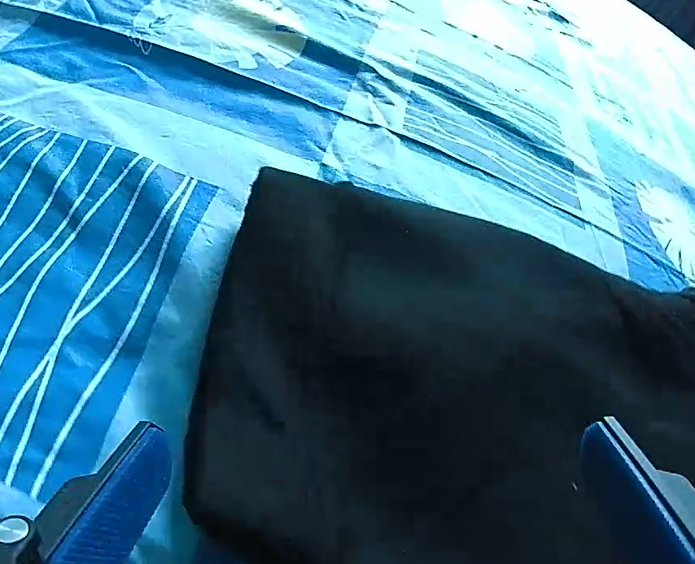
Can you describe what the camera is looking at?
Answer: A piece of dark, folded fabric lies on a blue and white patterned cloth that looks like bedding. The cloth has wavy white lines and pale flower shapes. Two gripper fingers with blue pads show at the lower left and lower right.
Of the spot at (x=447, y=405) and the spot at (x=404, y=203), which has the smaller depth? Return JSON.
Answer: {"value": "spot at (x=447, y=405)"}
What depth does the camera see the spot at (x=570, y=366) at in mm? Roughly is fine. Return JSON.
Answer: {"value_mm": 211}
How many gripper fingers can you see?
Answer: Two
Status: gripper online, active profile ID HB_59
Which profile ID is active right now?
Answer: The active profile ID is HB_59.
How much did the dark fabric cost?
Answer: Can't tell from the photo
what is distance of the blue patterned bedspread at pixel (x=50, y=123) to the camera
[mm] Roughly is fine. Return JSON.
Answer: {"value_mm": 217}
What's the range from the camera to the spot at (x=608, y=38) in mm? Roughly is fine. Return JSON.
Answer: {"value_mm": 739}
